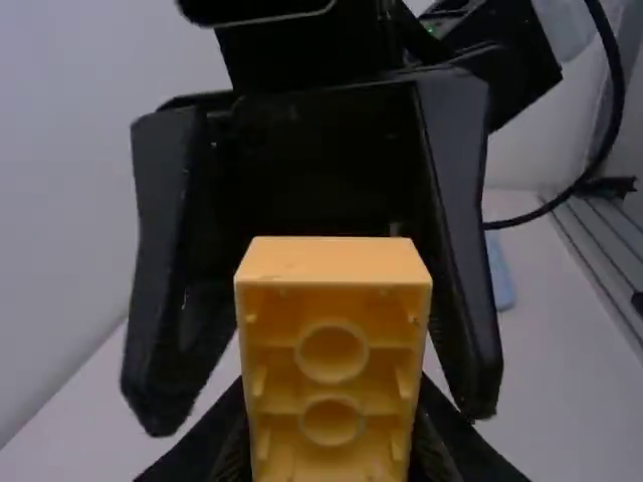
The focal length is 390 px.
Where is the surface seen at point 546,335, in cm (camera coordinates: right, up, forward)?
(27.3, -11.5, 49.3)

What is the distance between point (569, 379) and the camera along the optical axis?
0.432 metres

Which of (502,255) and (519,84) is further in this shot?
(502,255)

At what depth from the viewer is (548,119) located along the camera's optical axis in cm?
80.1

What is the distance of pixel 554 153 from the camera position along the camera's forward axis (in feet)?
2.740

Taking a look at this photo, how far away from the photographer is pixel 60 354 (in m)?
0.495

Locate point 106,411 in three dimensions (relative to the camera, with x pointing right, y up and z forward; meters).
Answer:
(-0.253, -0.188, 0.439)

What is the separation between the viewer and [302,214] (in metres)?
0.132

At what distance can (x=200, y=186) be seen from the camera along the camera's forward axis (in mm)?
109

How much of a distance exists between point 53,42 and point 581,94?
888mm

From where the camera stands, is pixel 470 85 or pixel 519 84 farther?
pixel 519 84

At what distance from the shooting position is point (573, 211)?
0.728 meters

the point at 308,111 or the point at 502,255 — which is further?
the point at 502,255

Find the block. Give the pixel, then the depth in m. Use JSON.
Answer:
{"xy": [332, 372], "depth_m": 0.070}

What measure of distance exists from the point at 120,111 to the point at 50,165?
0.501 ft

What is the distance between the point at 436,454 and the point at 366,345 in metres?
0.020

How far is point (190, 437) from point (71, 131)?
1.887 ft

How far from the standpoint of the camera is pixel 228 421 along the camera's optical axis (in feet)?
0.218
